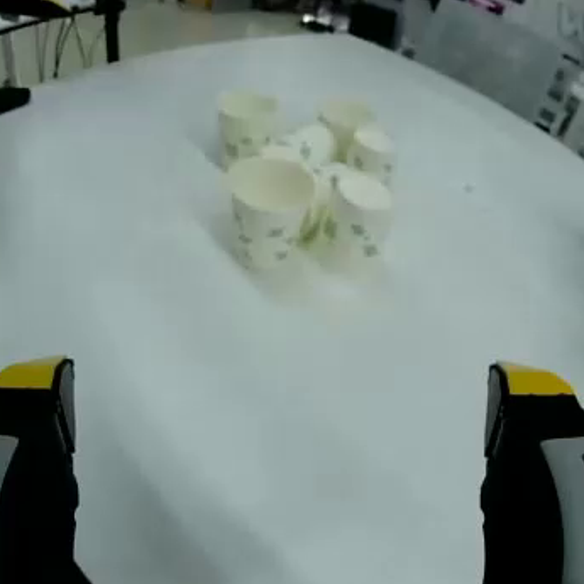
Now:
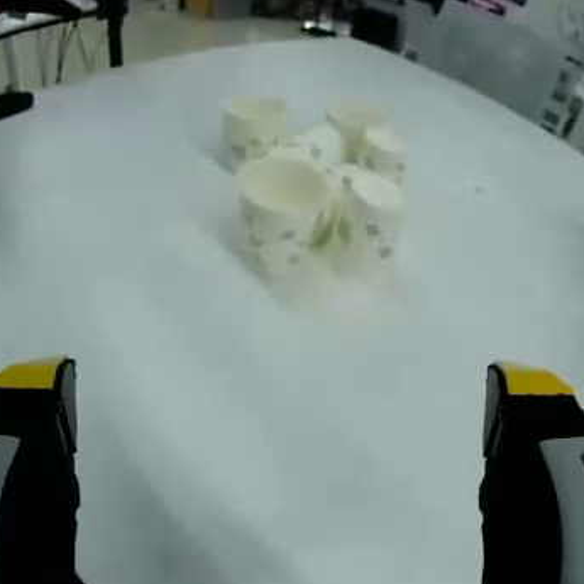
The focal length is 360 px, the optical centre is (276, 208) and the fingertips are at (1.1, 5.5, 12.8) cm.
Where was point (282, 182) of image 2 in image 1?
[270, 181]
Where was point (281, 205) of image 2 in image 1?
[269, 204]
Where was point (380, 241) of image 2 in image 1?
[365, 240]
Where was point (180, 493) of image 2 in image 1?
[174, 485]
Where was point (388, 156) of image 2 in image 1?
[376, 157]
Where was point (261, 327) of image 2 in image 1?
[250, 321]
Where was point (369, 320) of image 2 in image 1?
[355, 316]
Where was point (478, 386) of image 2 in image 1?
[477, 387]
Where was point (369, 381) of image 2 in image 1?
[355, 375]
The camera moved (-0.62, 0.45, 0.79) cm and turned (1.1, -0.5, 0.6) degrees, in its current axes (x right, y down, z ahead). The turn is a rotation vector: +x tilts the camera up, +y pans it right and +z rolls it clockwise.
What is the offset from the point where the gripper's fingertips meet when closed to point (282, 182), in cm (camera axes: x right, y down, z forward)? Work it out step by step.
In image 1: (270, 181)
Lens distortion: small
Corrected for the turn = (270, 181) rotated by (-1.1, 0.5, -0.6) degrees = (273, 188)
Parallax in x = 273 - 282 = -9 px, too small to triangulate
Depth: about 28.5 cm
Right of the camera = (x - centre x) * depth / focal length = (282 - 276) * 28.5 / 360 = 0.5 cm
Down from the camera = (y - centre y) * depth / focal length = (182 - 208) * 28.5 / 360 = -2.1 cm
From the fingertips = (right, down, depth) - fingertips = (0.5, -2.1, 28.5) - (1.1, 5.5, 12.8) = (-0.6, -7.6, 15.7) cm
Between the fingers? no
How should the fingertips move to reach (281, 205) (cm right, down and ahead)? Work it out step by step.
In image 1: (269, 204)
Lens distortion: small
Corrected for the turn = (269, 204) rotated by (-1.1, 0.5, -0.6) degrees = (272, 211)
Parallax in x = 272 - 281 = -9 px, too small to triangulate
Depth: about 26.4 cm
Right of the camera = (x - centre x) * depth / focal length = (281 - 276) * 26.4 / 360 = 0.4 cm
Down from the camera = (y - centre y) * depth / focal length = (205 - 208) * 26.4 / 360 = -0.2 cm
From the fingertips = (right, down, depth) - fingertips = (0.4, -0.2, 26.4) - (1.1, 5.5, 12.8) = (-0.7, -5.7, 13.6) cm
Between the fingers? no
